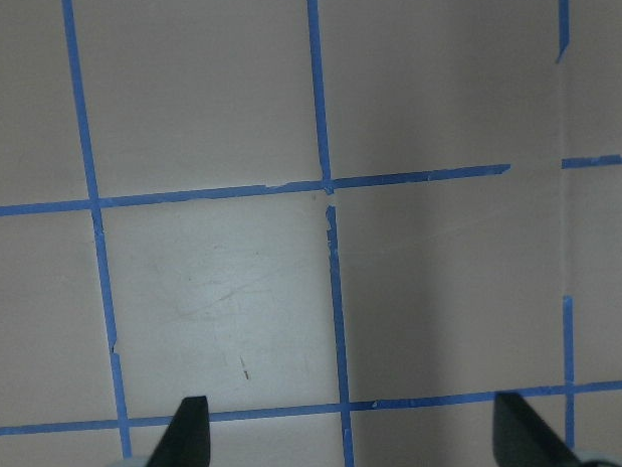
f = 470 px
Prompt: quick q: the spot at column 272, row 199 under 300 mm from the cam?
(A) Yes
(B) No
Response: B

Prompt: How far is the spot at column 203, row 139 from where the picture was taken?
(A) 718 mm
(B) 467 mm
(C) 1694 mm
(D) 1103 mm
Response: B

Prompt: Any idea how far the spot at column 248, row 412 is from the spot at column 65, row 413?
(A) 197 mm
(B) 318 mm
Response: A

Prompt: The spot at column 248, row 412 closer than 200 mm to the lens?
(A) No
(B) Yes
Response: A

